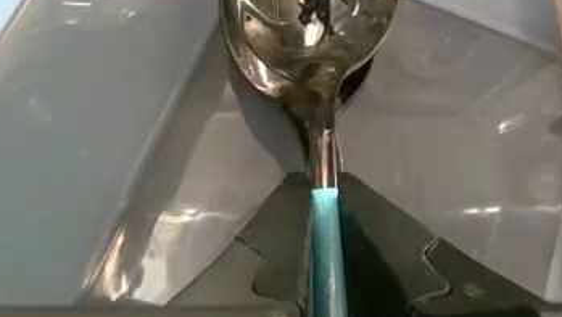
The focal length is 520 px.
- please estimate depth for the point at 469,219
Answer in a sentence.
- From the lens, the point at 469,219 is about 15.3 cm away.
- Tell me the distance between the camera and the point at 272,65. Answer in a sentence.
- The point at 272,65 sits 10.8 cm from the camera.
- How far is the grey bin at 493,148 from where the picture was taken? Answer in a sentence.
- The depth of the grey bin at 493,148 is 15.9 cm.
- What's the depth of the point at 139,74 in this frame? Answer in a sentence.
- Along the camera's viewing axis, the point at 139,74 is 15.9 cm out.
- Nearer to camera: the point at 242,258, or the point at 501,218? Answer in a sentence.
- Comparing how far the point at 242,258 and the point at 501,218 are from the camera, the nearer is the point at 242,258.
